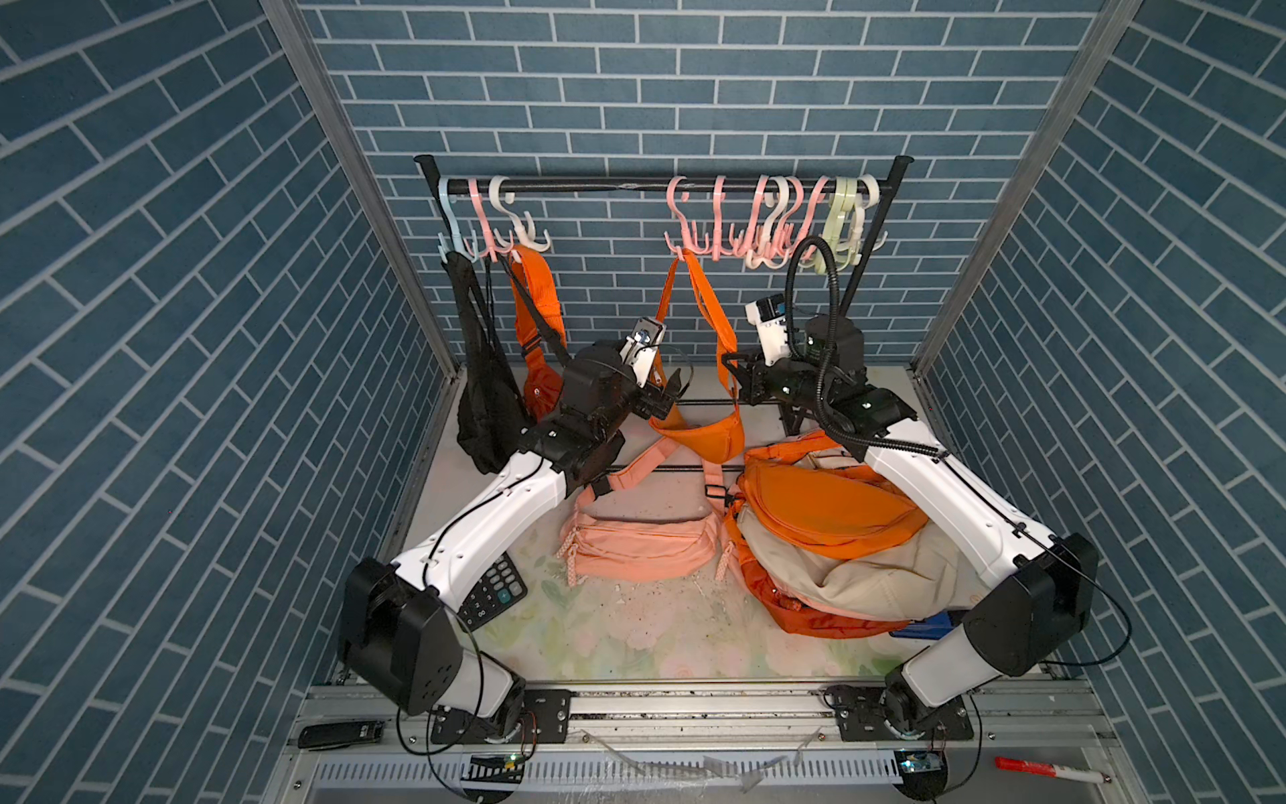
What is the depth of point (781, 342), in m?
0.674
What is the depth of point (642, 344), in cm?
64.1
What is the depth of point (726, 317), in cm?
74.1
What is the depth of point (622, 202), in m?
0.947
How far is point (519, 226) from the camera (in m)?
0.717
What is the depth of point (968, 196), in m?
0.944
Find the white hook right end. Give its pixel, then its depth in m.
(868, 189), 0.656 m
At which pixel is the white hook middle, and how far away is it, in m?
(759, 262), 0.734 m
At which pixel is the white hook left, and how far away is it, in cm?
(520, 236), 72.6 cm
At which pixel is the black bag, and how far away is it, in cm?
(493, 414), 83.4 cm
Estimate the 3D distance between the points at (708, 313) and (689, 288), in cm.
4.6
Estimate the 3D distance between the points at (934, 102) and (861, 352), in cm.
53.7
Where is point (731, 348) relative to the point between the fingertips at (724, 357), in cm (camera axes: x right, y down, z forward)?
0.9, -1.1, -2.1
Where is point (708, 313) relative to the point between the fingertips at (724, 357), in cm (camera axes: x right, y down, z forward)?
-2.8, -6.0, -4.0
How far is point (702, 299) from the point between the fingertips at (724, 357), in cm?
10.0
